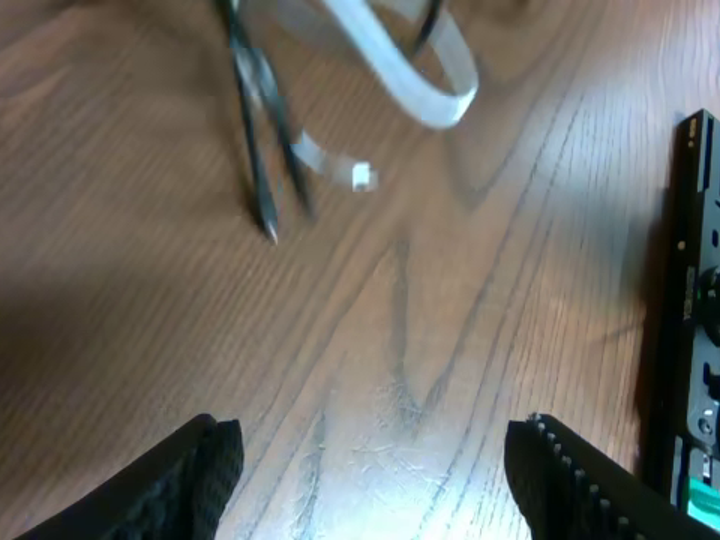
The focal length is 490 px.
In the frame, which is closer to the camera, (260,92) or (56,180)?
(56,180)

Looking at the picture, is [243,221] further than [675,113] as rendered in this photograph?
No

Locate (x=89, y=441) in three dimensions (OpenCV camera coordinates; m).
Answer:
(-0.105, 0.067, 0.192)

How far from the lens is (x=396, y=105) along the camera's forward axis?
306 mm

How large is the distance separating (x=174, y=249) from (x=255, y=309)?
0.151 feet

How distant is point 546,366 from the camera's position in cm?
29.1

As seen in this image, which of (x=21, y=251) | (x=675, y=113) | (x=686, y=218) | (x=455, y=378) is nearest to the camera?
(x=21, y=251)

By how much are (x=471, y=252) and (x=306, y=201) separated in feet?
0.345

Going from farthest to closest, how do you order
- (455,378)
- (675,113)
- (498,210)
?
(675,113), (498,210), (455,378)

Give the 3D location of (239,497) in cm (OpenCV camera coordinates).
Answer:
(-5.1, 9.6, 20.6)

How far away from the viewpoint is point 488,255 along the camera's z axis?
299mm

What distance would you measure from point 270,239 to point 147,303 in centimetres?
6.5

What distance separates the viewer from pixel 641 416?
310 mm

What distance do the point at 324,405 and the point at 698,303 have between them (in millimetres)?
267

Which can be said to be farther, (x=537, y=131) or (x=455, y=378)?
(x=537, y=131)

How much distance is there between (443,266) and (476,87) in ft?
0.470

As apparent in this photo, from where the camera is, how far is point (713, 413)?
29.4 cm

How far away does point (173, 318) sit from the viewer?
217 millimetres

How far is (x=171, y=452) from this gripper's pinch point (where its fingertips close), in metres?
0.037

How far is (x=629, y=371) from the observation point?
0.317 m

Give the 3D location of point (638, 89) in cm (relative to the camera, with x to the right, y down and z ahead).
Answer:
(25.1, -16.3, 42.7)

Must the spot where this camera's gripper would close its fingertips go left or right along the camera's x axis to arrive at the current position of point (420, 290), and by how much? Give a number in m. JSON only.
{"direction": "right", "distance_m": 0.032}

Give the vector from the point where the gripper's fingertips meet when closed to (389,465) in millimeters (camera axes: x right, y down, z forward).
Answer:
(12, 61, 140)

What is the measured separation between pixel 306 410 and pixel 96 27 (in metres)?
0.214

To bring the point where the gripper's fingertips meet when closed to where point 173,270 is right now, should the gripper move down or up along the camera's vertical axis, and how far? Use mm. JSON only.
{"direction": "up", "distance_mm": 33}

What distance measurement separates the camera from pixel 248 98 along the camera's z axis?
0.872 ft

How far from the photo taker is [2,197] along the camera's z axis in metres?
0.206
